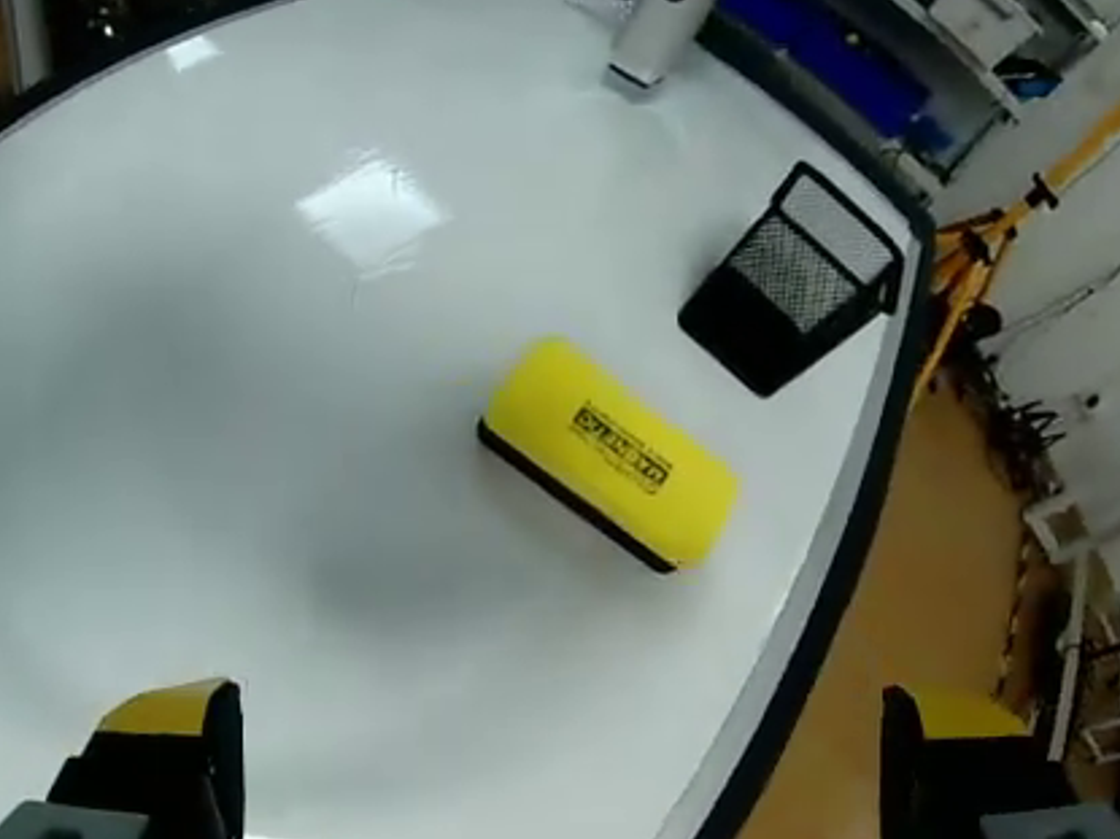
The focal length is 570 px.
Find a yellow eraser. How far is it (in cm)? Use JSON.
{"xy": [562, 419], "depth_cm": 22.7}
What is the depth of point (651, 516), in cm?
22.4
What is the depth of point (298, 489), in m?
0.20
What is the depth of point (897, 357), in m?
0.39
